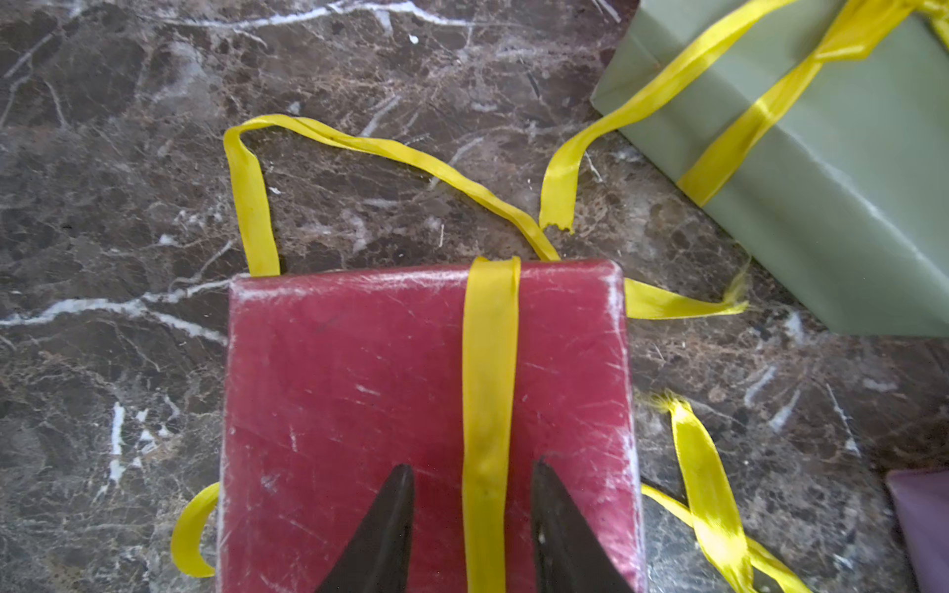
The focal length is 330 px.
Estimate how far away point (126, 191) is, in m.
0.201
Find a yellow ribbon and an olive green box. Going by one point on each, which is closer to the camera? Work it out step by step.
Yellow ribbon: at (489, 326), depth: about 10.2 cm
Olive green box: at (832, 202), depth: about 12.2 cm
Comparison: 10.2 < 12.2
Closer: yellow ribbon
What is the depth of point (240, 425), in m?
0.104
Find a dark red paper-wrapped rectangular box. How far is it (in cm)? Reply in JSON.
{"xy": [344, 357], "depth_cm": 10.5}
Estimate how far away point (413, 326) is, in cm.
10.5
